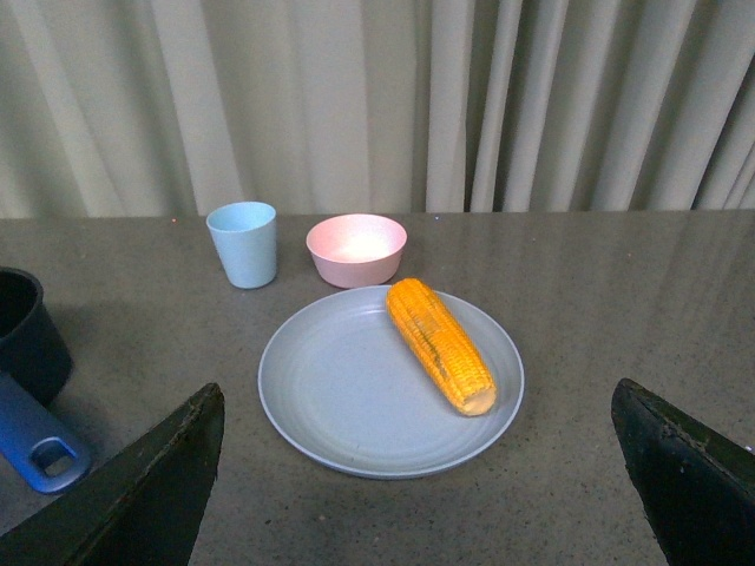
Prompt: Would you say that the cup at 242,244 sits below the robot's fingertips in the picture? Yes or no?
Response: No.

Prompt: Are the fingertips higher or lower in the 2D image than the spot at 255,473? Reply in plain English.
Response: In the 2D image, the fingertips appear higher than the spot at 255,473.

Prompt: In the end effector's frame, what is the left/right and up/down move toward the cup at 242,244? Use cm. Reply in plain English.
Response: In the tool frame, pointing the fingers straight at the cup at 242,244 calls for a shift of 15.6 centimetres left and 14.4 centimetres down.

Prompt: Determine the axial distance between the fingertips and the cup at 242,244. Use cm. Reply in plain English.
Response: Along where the gripper points, the separation between its tips and the cup at 242,244 is 38.8 centimetres.

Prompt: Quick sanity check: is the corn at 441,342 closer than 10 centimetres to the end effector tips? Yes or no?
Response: no

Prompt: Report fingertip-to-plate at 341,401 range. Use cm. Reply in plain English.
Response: The plate at 341,401 is located 31.3 centimetres from the end effector's fingertips.

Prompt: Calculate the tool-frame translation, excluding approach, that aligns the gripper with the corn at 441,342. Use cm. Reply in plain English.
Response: To center the corn at 441,342 on the tool axis, the gripper moves 4.5 centimetres right and 16.8 centimetres down.

